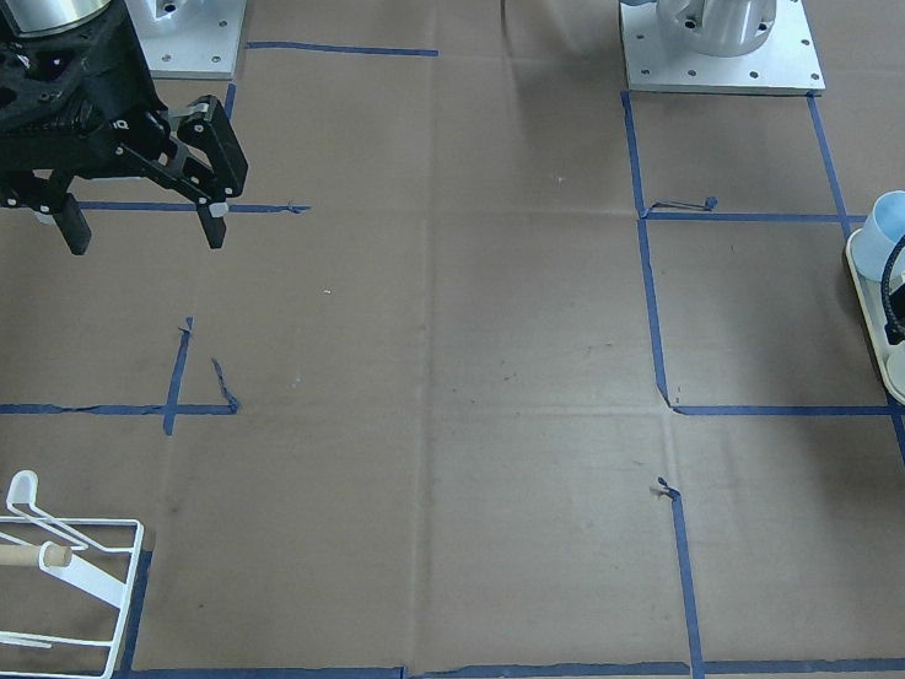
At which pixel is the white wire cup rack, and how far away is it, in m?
(17, 591), 0.747 m
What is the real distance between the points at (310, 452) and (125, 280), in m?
0.282
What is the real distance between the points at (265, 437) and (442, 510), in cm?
18.7
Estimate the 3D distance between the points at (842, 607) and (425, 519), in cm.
38.9
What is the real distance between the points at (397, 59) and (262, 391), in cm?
46.6
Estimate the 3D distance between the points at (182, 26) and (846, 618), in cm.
99.0
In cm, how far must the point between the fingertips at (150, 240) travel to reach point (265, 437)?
31.0
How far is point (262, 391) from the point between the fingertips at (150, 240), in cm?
31.0
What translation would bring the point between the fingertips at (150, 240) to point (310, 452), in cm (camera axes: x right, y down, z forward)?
5.4, 19.4, 24.9
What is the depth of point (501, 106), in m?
1.053
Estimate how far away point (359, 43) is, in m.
1.096
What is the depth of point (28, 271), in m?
0.907
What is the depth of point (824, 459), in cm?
84.9
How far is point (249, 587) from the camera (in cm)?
76.5
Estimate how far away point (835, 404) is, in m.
0.879
